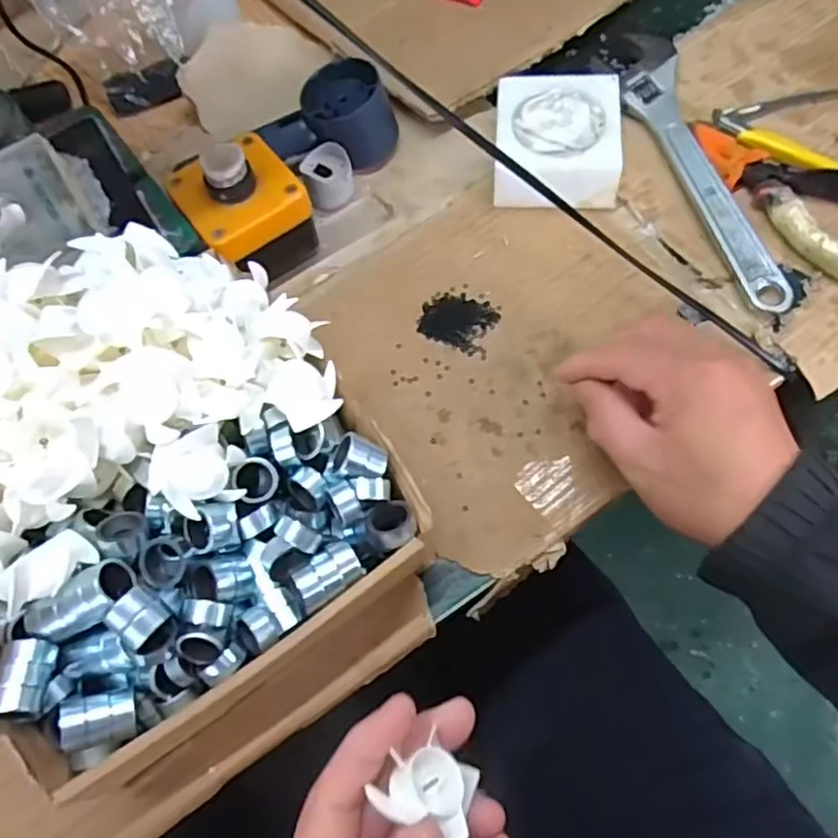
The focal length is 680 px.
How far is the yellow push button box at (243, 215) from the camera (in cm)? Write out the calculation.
Edges: (205, 147), (295, 267)
Real size ≈ 9.5 cm
Size in pixels = √((295 - 205)² + (267 - 147)²) = 150 px
Depth = focal length × real size / size in pixels = 680 × 9.5 / 150 = 43.1 cm
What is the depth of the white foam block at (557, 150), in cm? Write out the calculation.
Edges: (549, 75), (549, 207)
Real size ≈ 9.0 cm
Size in pixels = 207 - 75 = 132 px
Depth = focal length × real size / size in pixels = 680 × 9.0 / 132 = 46.4 cm
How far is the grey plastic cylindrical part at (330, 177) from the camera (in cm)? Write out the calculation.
Edges: (316, 147), (342, 208)
Real size ≈ 4.5 cm
Size in pixels = √((342 - 316)² + (208 - 147)²) = 66 px
Depth = focal length × real size / size in pixels = 680 × 4.5 / 66 = 46.4 cm
